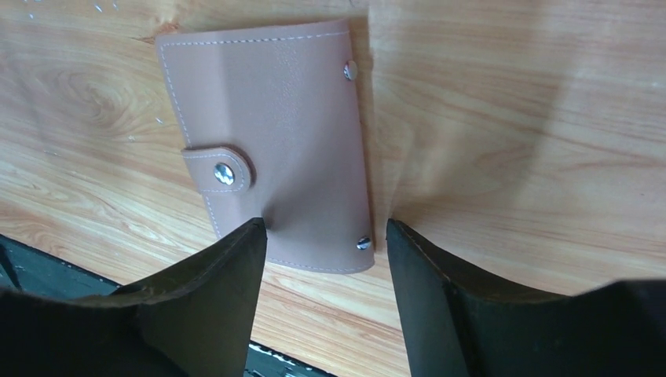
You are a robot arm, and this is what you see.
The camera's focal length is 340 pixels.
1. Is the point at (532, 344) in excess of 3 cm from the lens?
Yes
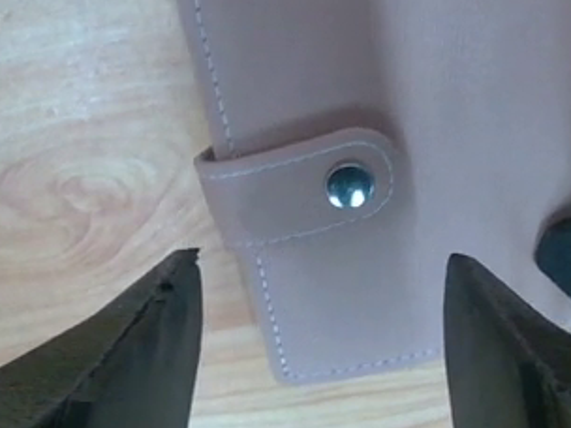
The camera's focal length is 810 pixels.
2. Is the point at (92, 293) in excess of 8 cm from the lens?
Yes
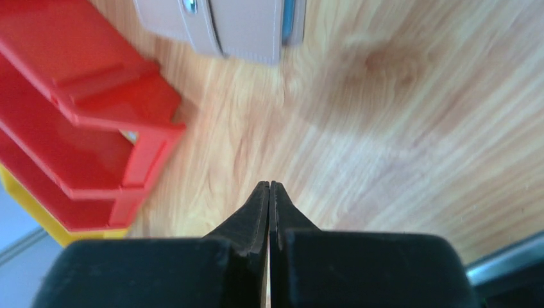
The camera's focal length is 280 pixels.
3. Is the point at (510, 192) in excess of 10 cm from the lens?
Yes
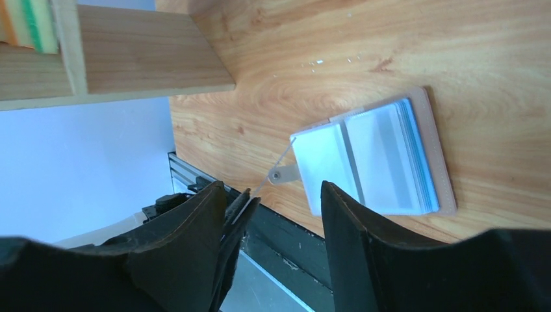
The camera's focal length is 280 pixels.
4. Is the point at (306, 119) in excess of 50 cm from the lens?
No
